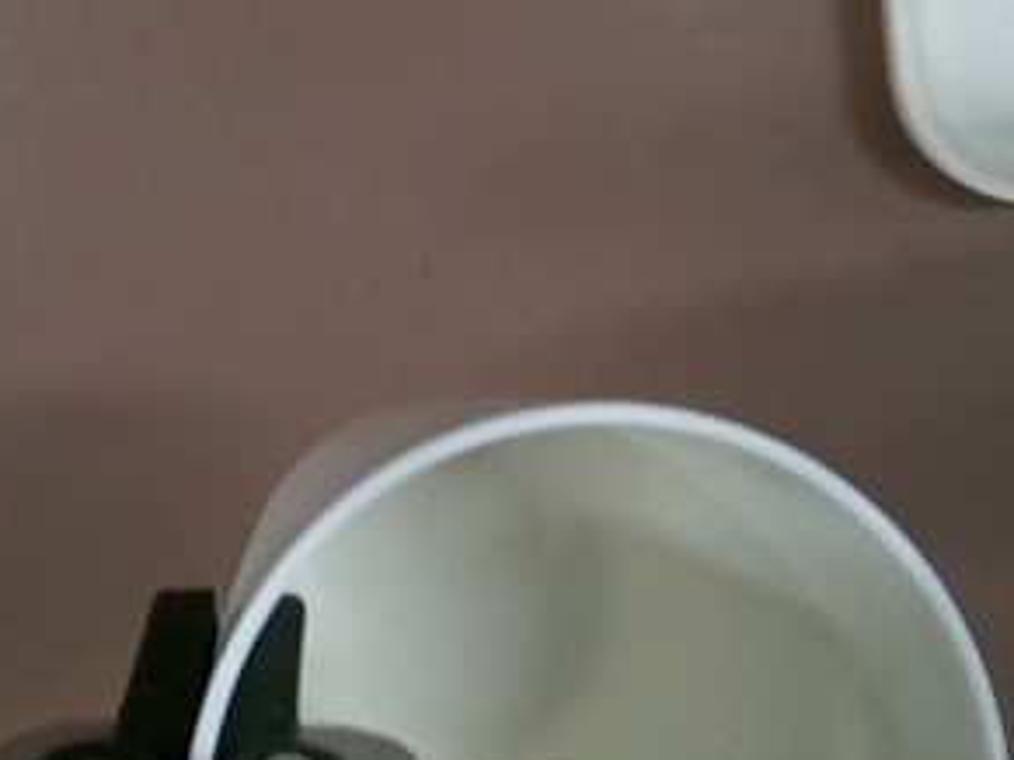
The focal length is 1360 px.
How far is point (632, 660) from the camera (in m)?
0.19
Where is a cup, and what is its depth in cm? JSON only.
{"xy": [639, 604], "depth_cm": 18.6}
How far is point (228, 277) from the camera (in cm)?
32.0
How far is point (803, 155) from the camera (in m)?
0.32
